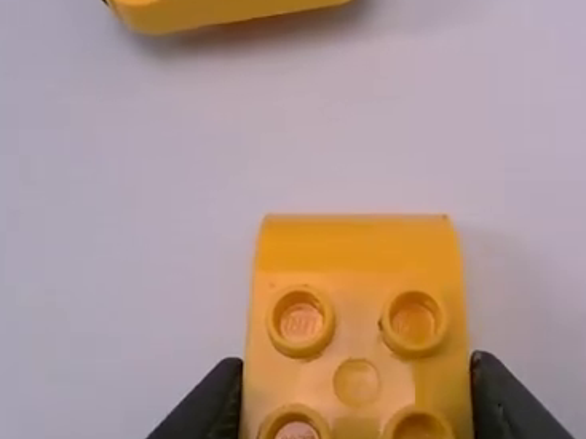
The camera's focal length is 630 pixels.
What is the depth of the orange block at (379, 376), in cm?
8.3
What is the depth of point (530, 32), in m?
0.139
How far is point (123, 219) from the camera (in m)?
0.122
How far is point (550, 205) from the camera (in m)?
0.119
